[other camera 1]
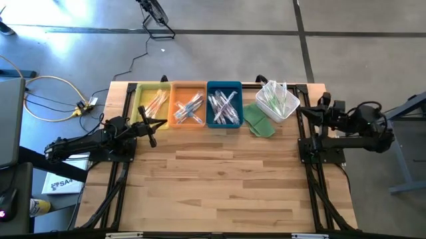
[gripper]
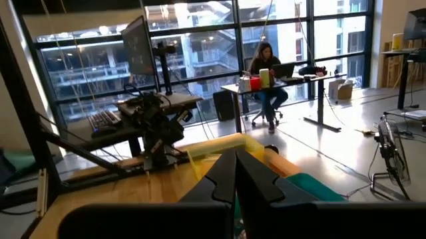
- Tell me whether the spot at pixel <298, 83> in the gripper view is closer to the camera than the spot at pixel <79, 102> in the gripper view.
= Yes.
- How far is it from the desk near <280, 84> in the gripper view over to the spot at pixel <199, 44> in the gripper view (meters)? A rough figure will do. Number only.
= 1.7
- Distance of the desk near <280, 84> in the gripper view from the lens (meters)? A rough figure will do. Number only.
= 2.6
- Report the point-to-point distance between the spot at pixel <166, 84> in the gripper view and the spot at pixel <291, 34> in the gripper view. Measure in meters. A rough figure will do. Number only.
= 3.3
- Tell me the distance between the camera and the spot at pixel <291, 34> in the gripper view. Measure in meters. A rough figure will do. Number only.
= 4.1
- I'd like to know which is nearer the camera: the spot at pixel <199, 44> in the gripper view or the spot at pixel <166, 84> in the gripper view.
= spot at pixel <166, 84> in the gripper view
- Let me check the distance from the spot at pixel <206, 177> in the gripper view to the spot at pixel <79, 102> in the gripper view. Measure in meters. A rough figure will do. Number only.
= 3.8
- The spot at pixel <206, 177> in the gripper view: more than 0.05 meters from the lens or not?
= Yes.
